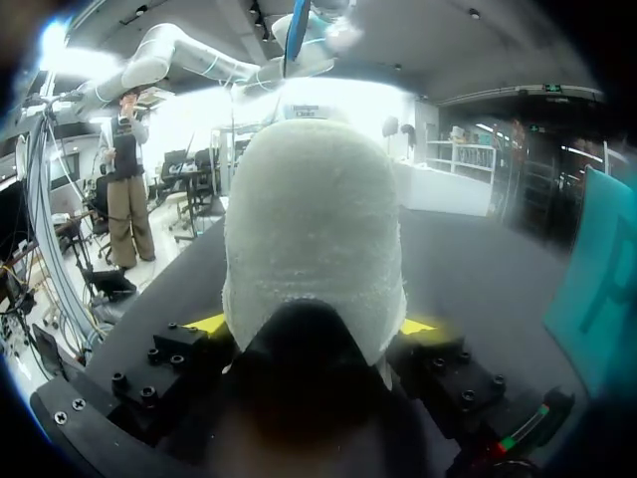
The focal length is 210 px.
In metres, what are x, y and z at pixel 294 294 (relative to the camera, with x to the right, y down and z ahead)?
(-0.006, 0.017, 0.068)

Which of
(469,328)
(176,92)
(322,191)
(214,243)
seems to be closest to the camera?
(322,191)

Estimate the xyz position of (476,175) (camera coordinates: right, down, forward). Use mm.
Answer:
(2897, -1155, 2734)

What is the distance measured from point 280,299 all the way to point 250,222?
2.8cm

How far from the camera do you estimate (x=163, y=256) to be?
68.66 inches

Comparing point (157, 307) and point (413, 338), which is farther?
point (157, 307)

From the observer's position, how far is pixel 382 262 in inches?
2.86

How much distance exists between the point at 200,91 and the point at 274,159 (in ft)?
17.012

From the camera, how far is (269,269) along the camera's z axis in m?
0.069

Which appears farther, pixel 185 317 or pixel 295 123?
pixel 185 317

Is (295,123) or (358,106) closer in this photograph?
(295,123)

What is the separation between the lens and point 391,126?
13.168 feet

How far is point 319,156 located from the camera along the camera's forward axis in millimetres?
65

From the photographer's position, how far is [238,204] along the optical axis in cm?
7.1

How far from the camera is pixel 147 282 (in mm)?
1330

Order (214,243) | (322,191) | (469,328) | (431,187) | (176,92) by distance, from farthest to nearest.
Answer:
(176,92), (431,187), (214,243), (469,328), (322,191)

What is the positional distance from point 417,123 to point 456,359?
5529 millimetres

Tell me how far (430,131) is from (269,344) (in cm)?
564.7

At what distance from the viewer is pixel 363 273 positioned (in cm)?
7.0

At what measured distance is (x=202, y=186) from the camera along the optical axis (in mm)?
2286

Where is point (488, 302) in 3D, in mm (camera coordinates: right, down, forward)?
(172, 59, 145)

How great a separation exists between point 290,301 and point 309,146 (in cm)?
5.1

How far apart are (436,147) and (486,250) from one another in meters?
5.154
